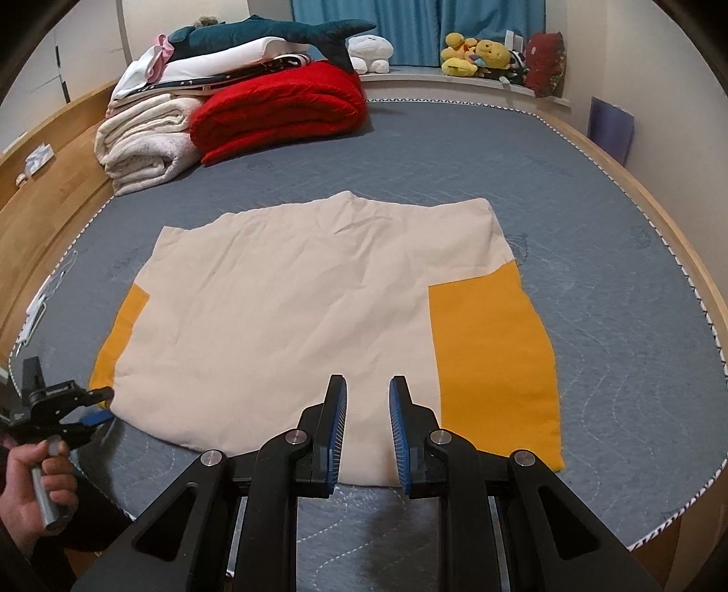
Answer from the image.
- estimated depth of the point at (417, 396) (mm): 250
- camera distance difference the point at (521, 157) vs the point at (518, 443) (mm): 383
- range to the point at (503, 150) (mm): 620
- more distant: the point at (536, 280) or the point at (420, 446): point at (536, 280)
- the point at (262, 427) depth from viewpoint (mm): 246
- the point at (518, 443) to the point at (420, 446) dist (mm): 194
